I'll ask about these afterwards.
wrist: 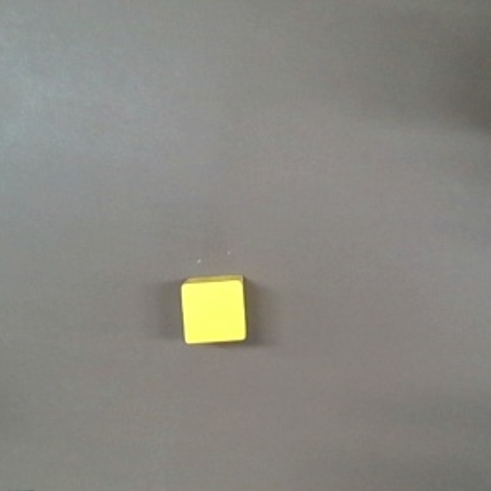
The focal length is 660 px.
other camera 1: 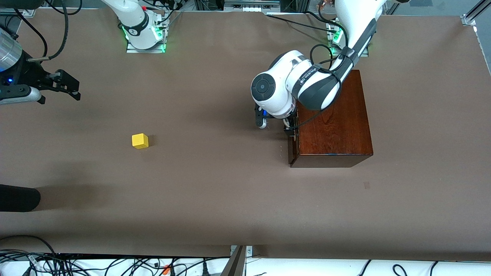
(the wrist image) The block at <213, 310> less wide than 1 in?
No.
